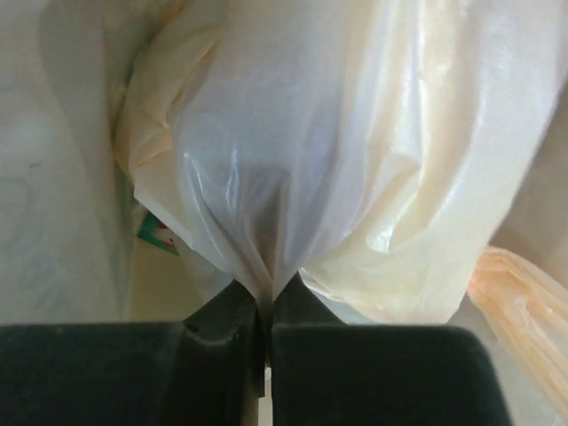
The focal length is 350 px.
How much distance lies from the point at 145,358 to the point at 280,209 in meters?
0.09

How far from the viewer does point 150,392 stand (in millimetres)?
30

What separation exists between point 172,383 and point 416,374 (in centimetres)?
2.3

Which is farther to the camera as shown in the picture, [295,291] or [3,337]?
[295,291]

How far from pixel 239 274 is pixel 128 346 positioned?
77 millimetres

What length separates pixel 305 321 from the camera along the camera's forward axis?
0.08m

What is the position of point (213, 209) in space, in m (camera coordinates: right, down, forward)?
(-0.025, -0.002, 0.117)

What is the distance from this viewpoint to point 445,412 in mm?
29

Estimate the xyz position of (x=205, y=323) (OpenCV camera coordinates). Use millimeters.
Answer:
(-18, 24, 76)

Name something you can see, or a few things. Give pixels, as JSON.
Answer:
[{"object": "grocery bag", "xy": [337, 133]}]

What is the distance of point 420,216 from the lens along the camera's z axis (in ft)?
0.46

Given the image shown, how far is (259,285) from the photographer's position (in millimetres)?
103

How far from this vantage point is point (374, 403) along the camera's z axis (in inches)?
1.15

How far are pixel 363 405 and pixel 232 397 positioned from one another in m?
0.04

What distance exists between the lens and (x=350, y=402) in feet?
0.10

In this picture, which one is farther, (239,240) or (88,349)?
(239,240)

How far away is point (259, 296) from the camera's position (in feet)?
0.31
